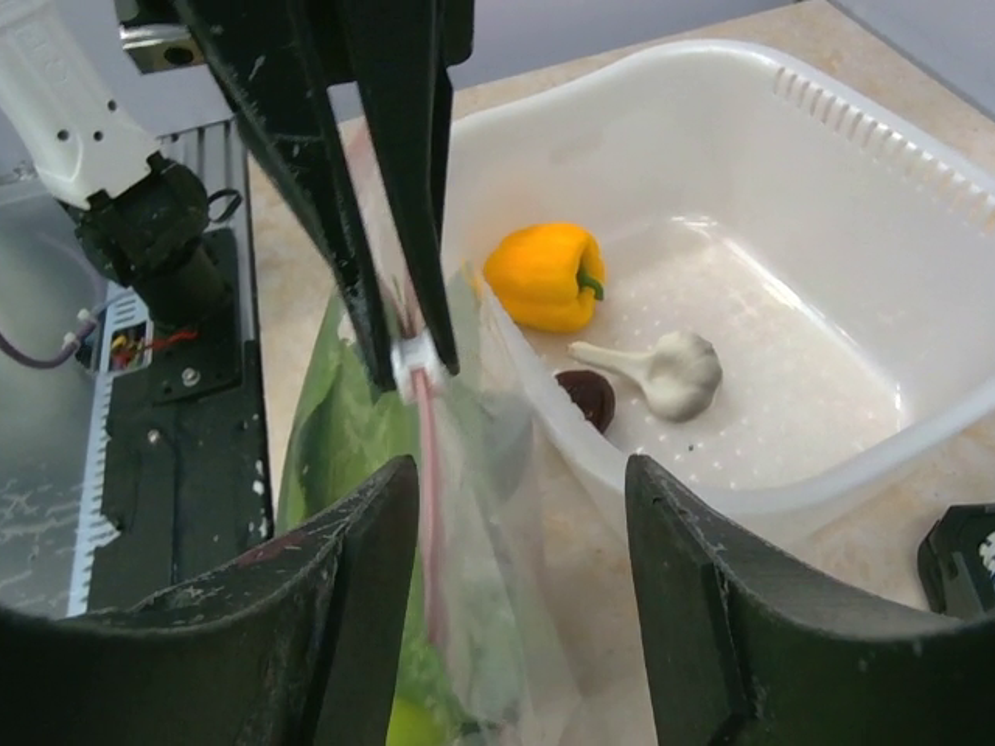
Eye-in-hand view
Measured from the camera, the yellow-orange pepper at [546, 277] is forty-seven centimetres away.
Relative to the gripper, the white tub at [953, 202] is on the right.
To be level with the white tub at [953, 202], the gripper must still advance twenty-four centimetres.
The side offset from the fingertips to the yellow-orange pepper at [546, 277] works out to one centimetre right.
